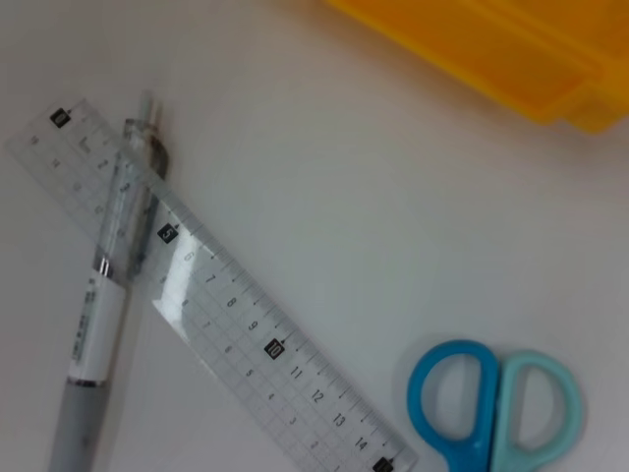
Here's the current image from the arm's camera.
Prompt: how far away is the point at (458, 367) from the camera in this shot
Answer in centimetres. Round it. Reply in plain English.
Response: The depth of the point at (458, 367) is 19 centimetres.

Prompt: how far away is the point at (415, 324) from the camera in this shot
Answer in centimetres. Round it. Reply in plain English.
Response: The depth of the point at (415, 324) is 19 centimetres.

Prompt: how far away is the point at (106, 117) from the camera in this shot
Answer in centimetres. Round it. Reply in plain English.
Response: The depth of the point at (106, 117) is 20 centimetres.

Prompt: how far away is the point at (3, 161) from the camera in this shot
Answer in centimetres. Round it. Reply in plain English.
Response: The depth of the point at (3, 161) is 20 centimetres.

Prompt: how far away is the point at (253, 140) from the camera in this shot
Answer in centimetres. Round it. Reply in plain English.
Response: The depth of the point at (253, 140) is 20 centimetres.

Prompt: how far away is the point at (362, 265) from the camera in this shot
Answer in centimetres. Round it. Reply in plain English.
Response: The depth of the point at (362, 265) is 19 centimetres.

